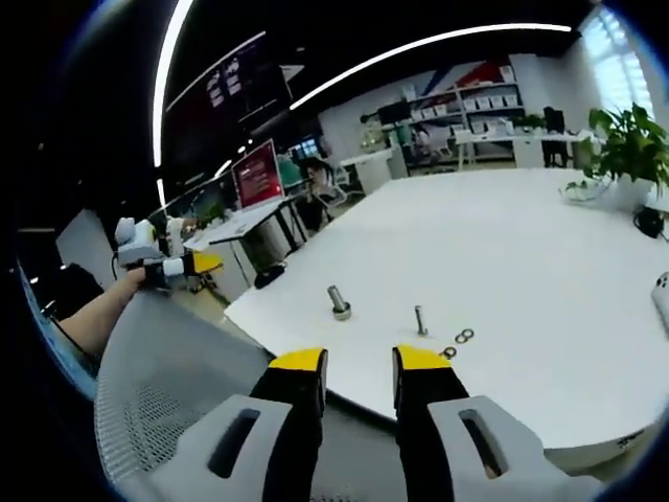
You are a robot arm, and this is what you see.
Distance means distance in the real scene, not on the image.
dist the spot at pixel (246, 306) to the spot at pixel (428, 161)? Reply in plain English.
They're about 478.4 cm apart.

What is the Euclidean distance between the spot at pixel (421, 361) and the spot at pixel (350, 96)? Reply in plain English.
Just about 663.3 cm.

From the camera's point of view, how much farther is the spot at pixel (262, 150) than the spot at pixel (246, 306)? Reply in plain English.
Roughly 21.6 cm.

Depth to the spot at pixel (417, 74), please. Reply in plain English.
It's about 419.5 cm away.

